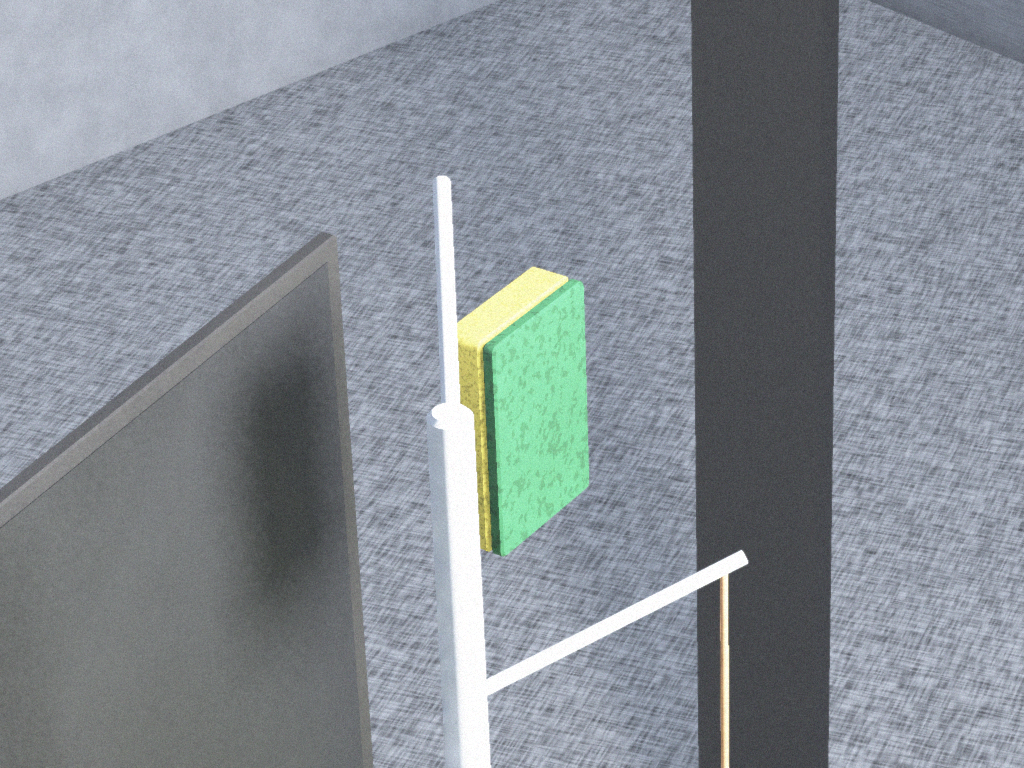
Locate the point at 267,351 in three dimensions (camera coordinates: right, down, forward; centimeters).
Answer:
(-10.2, -1.4, 146.1)

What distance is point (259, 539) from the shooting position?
1.492 metres

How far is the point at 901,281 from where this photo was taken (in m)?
4.153

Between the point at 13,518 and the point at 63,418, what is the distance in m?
2.646

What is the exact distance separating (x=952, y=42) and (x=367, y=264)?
95.0 cm

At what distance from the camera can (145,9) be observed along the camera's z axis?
4453 millimetres

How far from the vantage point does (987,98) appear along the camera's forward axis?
455.7 centimetres

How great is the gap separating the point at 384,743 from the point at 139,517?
2028 mm

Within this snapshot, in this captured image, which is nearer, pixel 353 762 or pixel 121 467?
pixel 121 467

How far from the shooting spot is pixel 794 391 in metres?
2.787

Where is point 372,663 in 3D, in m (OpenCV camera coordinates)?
(-0.140, 0.281, 3.525)

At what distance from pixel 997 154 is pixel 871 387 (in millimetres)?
594

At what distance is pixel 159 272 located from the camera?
423.5 centimetres

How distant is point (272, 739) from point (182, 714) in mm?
82

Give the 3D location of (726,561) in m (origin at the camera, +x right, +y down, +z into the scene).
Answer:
(0.077, 0.063, 1.254)

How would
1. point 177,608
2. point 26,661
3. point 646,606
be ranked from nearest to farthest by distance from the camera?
point 646,606 < point 26,661 < point 177,608

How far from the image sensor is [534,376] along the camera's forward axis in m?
1.368

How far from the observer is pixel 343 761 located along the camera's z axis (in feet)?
5.271

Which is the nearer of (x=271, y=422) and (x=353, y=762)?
(x=271, y=422)

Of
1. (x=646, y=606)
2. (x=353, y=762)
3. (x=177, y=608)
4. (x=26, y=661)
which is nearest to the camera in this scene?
(x=646, y=606)

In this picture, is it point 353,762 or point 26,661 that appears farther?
point 353,762

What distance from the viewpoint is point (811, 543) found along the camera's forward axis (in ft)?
9.365

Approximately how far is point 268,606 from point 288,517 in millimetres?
40
